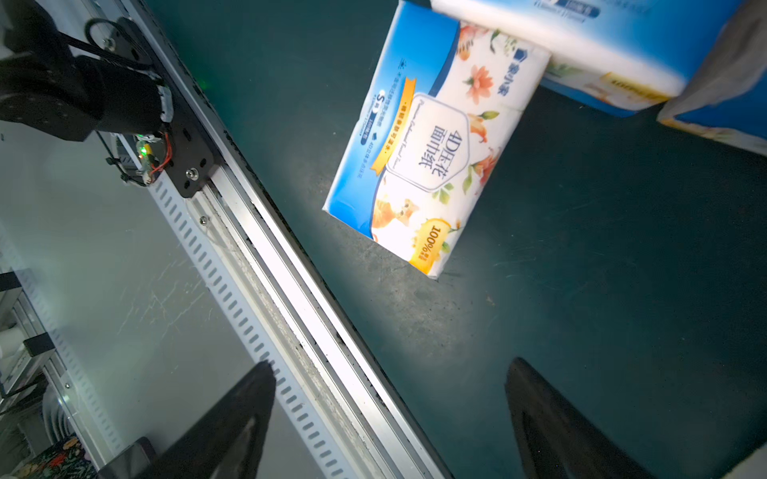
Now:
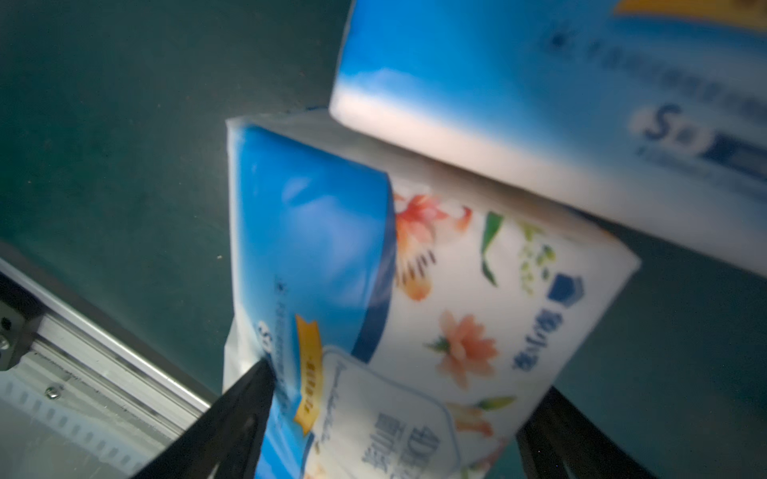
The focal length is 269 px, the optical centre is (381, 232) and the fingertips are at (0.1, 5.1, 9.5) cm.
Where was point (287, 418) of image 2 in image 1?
[369, 164]
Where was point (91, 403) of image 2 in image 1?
[220, 233]
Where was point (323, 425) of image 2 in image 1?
[398, 151]
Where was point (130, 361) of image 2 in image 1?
[255, 207]
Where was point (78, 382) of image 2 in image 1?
[219, 218]
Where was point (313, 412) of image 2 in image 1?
[392, 147]
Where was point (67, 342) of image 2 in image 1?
[224, 186]
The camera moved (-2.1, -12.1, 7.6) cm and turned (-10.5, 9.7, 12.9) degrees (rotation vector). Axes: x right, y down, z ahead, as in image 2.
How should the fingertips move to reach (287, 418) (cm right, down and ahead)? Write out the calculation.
Match in image 1: (369, 164)
Lens distortion: small
With the camera's turn undone = (369, 164) rotated by (10.5, -9.7, -12.9) degrees = (298, 116)
Parallax in y = 116 − 418 = -302 px
Pixels from centre = 116 − 232 = -116 px
Depth = (focal length × move down − pixels from centre × move ahead) ÷ parallax = (269 × (-12.1) − (-116) × 7.6) ÷ (-302) = (-3254.9 − (-881.6)) ÷ (-302) = -2373.3 ÷ (-302) = 7.9 cm
Right of the camera ≈ -2.7 cm
Down from the camera ≈ 5.1 cm
Offset = (right, down, depth) − fingertips = (-2.7, 5.1, 7.9) − (0.1, 5.1, 9.5) = (-2.8, 0.0, -1.6) cm
Between the fingers? maybe
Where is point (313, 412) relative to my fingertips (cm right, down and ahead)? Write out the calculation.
Match in image 1: (392, 147)
Lens distortion: small, but non-square pixels can throw off triangulation
Depth by eye ≈ 8.1 cm
Right of the camera ≈ -2.1 cm
Down from the camera ≈ 5.1 cm
Offset = (right, down, depth) − fingertips = (-2.1, 5.1, 8.1) − (0.1, 5.1, 9.5) = (-2.2, 0.0, -1.4) cm
Between the fingers? maybe
